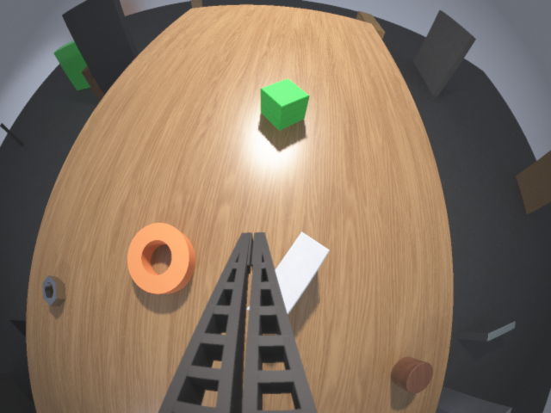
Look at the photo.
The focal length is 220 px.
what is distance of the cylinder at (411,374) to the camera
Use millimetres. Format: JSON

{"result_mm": 127}

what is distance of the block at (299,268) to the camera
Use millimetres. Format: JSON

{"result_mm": 152}

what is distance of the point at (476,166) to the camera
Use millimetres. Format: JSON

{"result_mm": 1417}

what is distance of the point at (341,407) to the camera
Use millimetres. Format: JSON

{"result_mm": 140}

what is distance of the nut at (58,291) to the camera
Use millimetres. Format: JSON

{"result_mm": 146}

